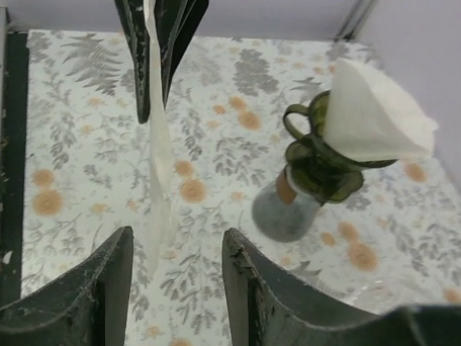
**Where should a robot be, left or right of the white paper coffee filter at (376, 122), to push it away from the side edge of the picture it's nearest?**
right

**Would a gripper entering from the left border of the photo reach the white paper coffee filter sooner than one entering from the right border?**
no

**If this photo were cut into a left photo and a right photo, which one, right or left, would the dark green holder at (324, 173) mostly fit into?**
right

